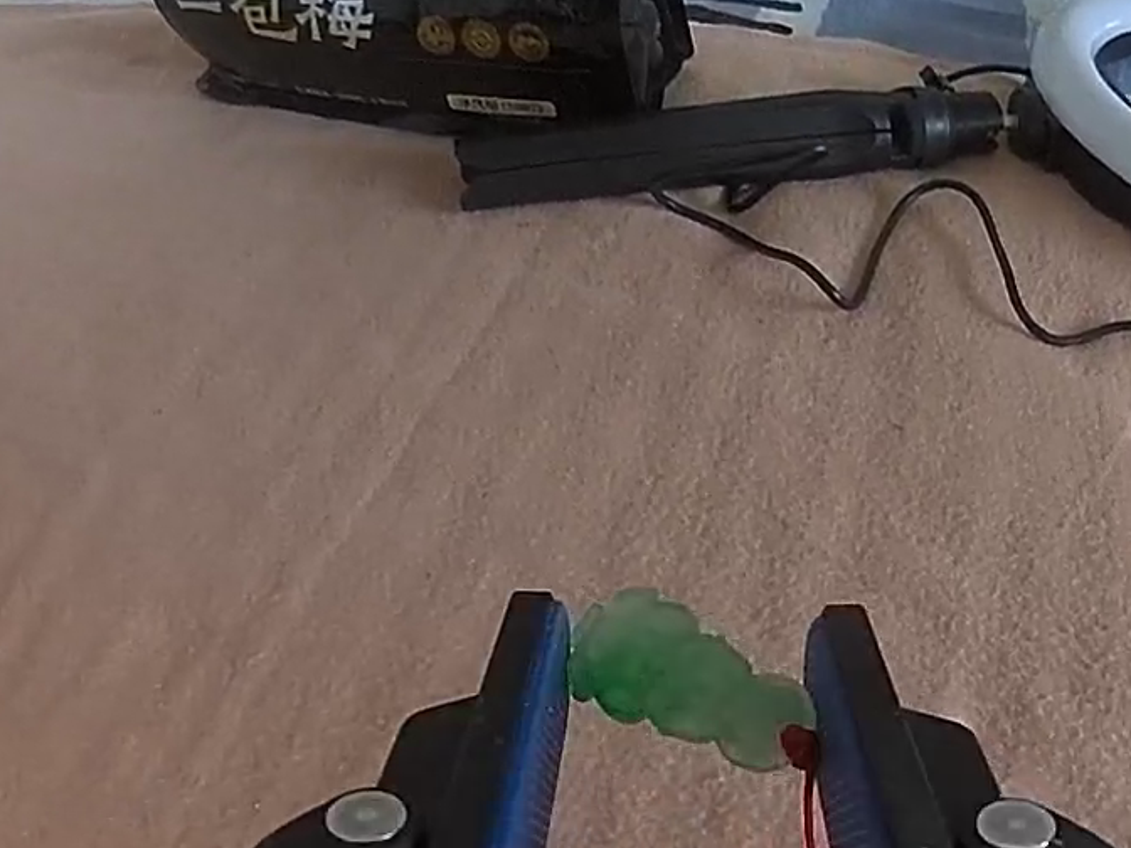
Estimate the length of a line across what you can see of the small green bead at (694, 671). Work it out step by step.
Real size: about 1.4 cm
Edges: (665, 732), (714, 632)
Apparent size = sqrt((714 - 665)^2 + (732 - 632)^2) = 111 px
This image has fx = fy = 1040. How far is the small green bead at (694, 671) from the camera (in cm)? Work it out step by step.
Distance from the camera = focal length * real size / apparent size = 1040 * 1.4 / 111 = 13.1 cm
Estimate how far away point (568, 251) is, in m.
0.36
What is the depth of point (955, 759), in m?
0.08
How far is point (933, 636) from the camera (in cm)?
25.4
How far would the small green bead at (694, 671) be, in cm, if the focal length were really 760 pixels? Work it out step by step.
Distance from the camera = focal length * real size / apparent size = 760 * 1.4 / 111 = 9.6 cm
